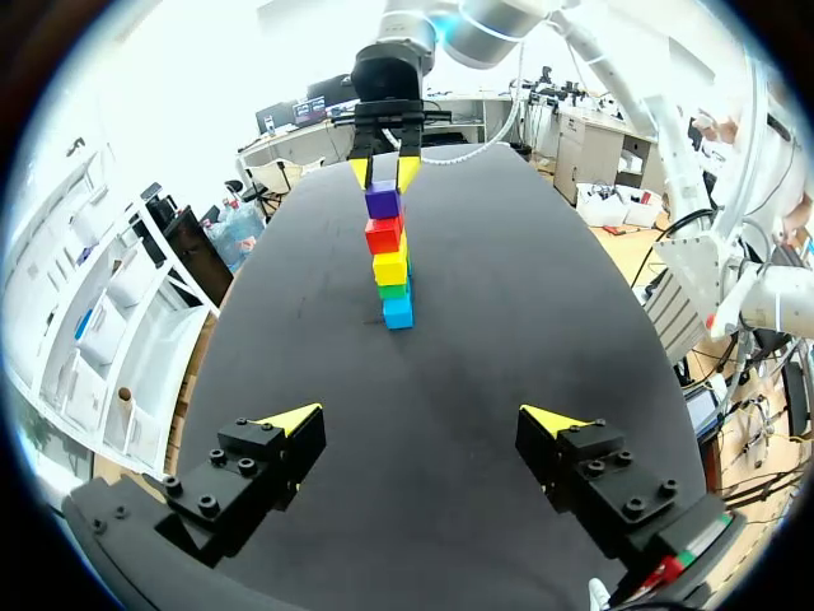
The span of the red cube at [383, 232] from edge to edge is 3.4 cm.
